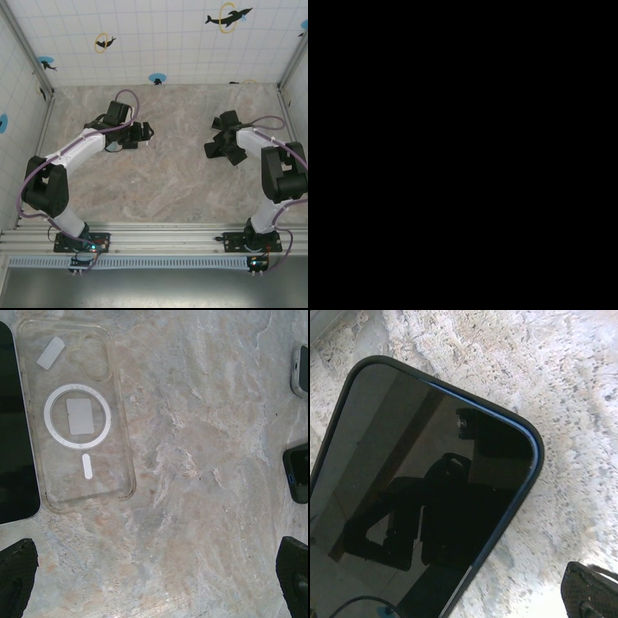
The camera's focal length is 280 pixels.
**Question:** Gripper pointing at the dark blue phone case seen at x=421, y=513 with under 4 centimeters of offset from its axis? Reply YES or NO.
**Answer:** YES

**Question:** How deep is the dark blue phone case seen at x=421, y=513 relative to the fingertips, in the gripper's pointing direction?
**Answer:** Still 1.5 centimeters.

